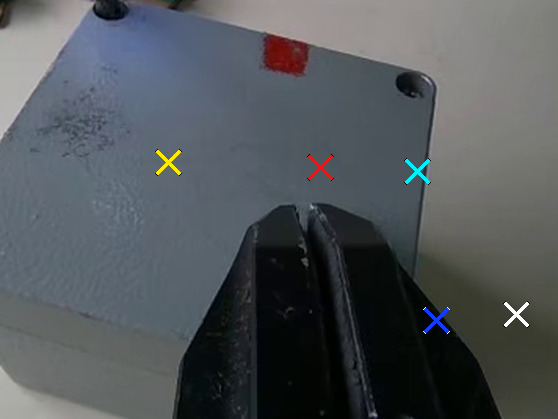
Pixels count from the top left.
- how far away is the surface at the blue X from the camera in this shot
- 2.9 inches
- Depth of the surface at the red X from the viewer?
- 4.5 inches
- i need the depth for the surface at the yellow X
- 4.4 inches
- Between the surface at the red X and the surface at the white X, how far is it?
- 3.4 inches
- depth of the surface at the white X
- 6.7 inches
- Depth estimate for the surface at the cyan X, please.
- 4.6 inches
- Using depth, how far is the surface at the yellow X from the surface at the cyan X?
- 1.8 inches
